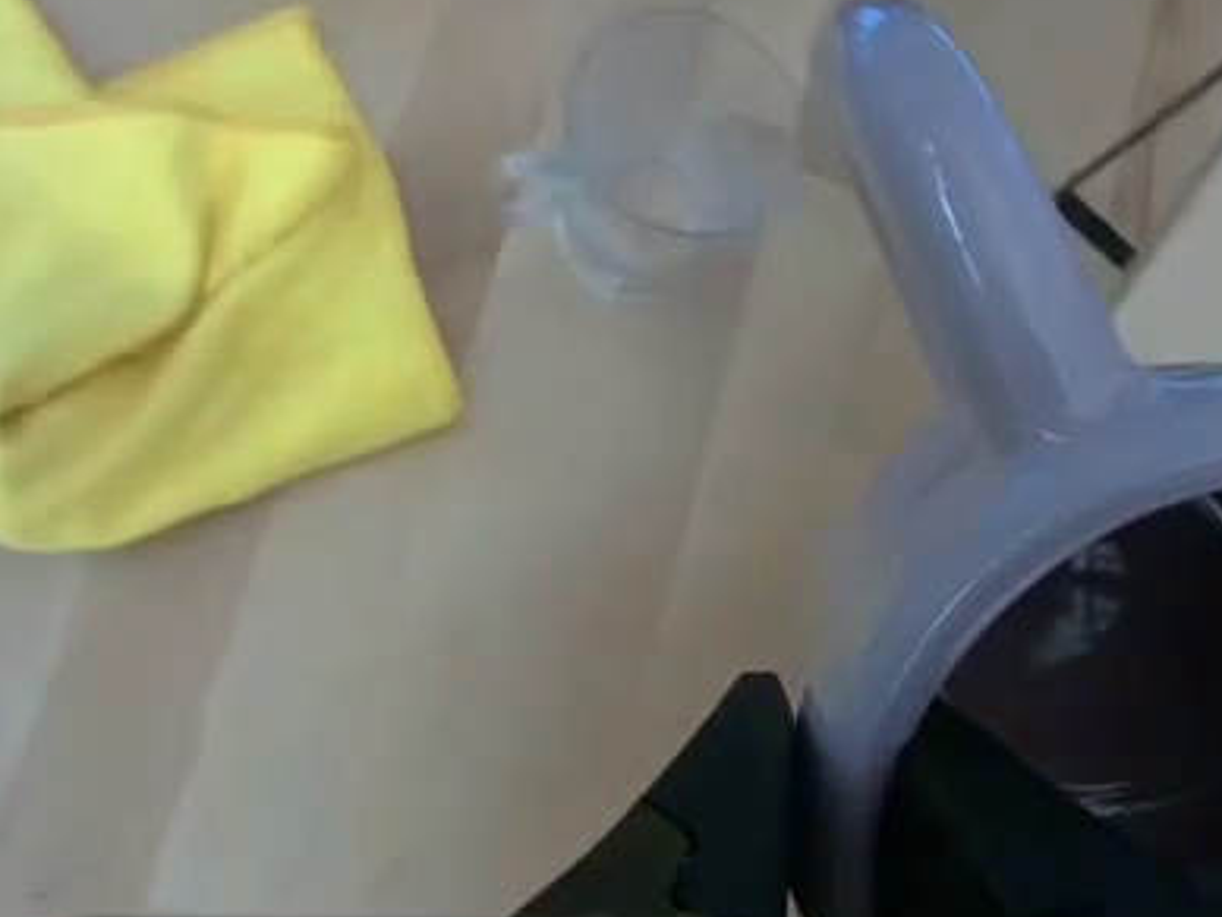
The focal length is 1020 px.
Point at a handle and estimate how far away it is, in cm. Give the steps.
Position in the image: (1012, 326)
Edge pixels: (885, 258), (1034, 177)
Apparent size = √((1034 − 885)² + (258 − 177)²) = 170 px
Real size ≈ 1.6 cm
Distance from the camera = focal length × real size ÷ apparent size = 1020 × 1.6 ÷ 170 = 9.6 cm
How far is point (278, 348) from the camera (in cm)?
33.7
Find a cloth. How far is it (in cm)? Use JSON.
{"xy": [61, 294], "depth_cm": 30.8}
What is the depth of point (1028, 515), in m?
0.084
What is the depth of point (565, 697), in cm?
36.7
